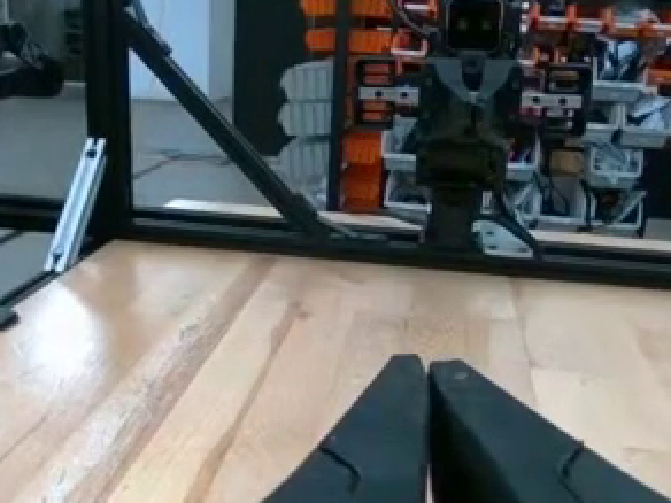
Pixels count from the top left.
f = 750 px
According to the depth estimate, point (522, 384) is 20.5 inches from the camera.
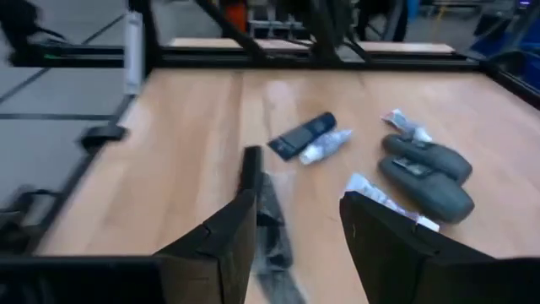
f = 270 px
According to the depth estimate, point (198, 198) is 12.1 inches from the camera.
